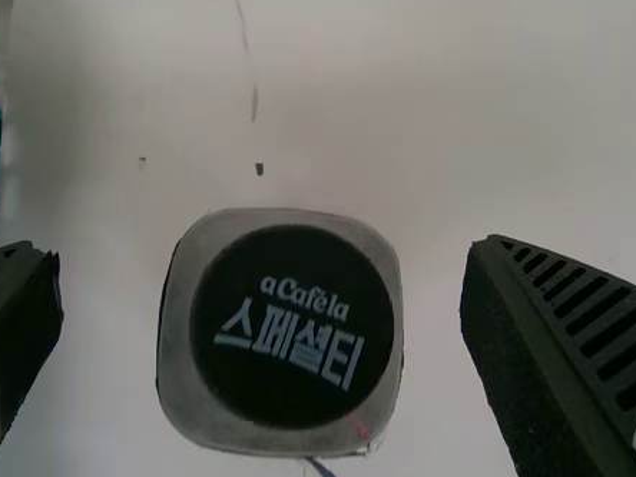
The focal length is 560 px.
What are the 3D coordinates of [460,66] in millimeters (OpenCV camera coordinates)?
(77, -93, 298)

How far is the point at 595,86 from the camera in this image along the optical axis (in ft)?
1.000

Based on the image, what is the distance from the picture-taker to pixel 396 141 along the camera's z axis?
288 millimetres

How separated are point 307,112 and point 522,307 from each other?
20.9 cm

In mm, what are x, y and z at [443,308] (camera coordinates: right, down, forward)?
(61, 34, 277)

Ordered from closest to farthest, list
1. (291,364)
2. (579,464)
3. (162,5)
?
(579,464), (291,364), (162,5)

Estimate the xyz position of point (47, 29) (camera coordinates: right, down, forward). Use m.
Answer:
(-0.140, -0.108, 0.278)

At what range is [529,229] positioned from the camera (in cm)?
28.8

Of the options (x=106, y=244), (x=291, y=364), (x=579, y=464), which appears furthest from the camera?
(x=106, y=244)

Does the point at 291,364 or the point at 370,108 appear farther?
the point at 370,108

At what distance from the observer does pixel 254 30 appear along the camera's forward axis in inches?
11.39

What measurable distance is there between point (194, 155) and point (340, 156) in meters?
0.074

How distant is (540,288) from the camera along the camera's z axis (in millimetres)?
97

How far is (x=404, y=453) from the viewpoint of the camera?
26.4cm

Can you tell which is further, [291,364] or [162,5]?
[162,5]

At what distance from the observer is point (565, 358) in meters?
0.083

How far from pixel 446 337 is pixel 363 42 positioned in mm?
158

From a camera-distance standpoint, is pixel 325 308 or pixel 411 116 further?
pixel 411 116

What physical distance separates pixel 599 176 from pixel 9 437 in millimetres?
314

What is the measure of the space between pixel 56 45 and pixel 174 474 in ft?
0.716

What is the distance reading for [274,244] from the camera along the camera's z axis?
0.108m

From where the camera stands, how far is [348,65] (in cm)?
29.2
